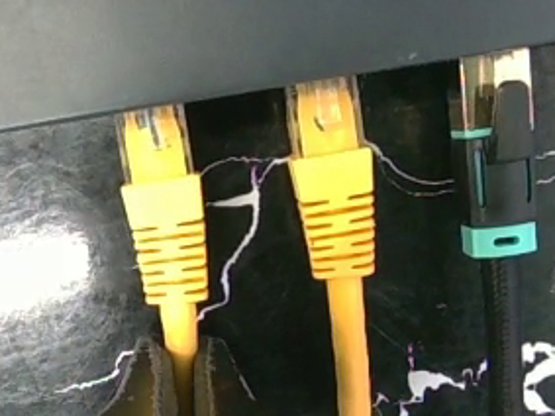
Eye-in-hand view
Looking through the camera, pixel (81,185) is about 14.4 centimeters away.
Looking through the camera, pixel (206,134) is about 14.5 centimeters away.
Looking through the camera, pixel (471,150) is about 13.8 centimeters away.
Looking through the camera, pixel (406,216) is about 15.1 centimeters away.
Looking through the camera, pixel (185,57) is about 11.7 centimeters away.
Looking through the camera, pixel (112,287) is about 14.7 centimeters away.
